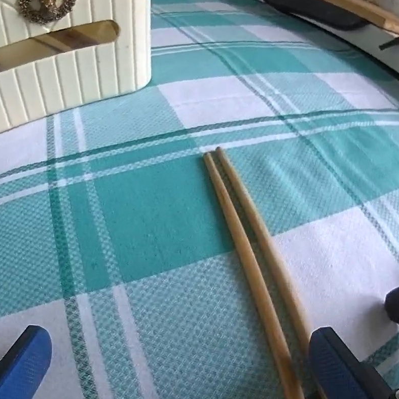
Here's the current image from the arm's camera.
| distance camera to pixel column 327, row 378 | 0.09m. |
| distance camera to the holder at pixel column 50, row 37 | 0.18m. |
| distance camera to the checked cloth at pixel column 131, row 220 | 0.16m. |
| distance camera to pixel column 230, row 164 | 0.18m. |
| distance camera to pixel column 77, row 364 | 0.10m. |
